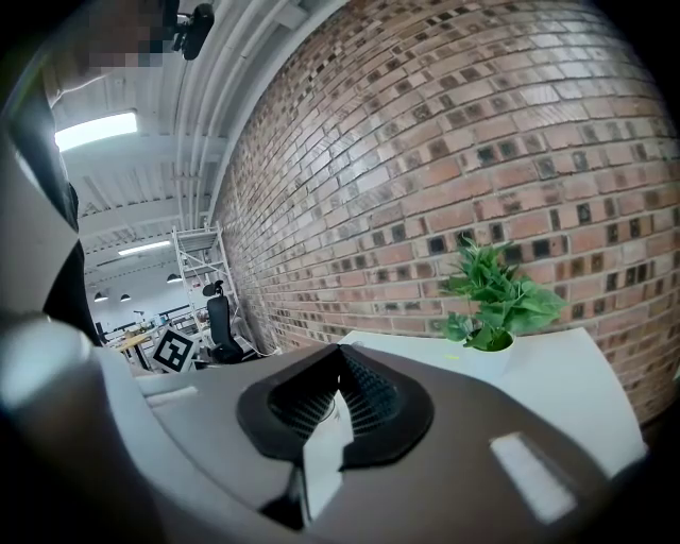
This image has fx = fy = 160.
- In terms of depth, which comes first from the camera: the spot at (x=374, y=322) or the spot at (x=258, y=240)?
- The spot at (x=374, y=322).
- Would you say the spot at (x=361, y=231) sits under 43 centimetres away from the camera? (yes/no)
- No.
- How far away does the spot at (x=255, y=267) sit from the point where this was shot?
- About 125.3 centimetres.
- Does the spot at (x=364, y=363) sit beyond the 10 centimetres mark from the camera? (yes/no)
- No.
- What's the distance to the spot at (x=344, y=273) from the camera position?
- About 62.9 centimetres.
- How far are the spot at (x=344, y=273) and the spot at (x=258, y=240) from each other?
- About 80.8 centimetres.
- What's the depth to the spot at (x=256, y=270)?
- About 126.0 centimetres.
